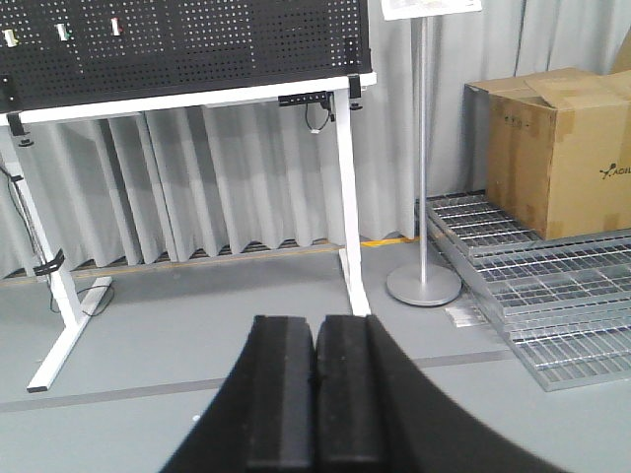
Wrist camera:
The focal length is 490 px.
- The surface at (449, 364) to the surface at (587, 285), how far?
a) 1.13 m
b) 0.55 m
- b)
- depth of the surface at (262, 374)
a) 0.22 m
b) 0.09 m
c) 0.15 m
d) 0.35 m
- b)
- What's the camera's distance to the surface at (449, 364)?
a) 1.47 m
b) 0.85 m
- a)
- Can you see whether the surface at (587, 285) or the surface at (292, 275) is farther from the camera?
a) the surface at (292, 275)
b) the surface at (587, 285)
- a)
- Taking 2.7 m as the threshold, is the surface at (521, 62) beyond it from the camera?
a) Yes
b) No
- b)
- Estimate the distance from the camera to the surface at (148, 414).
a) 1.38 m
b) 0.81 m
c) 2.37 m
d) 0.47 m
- a)
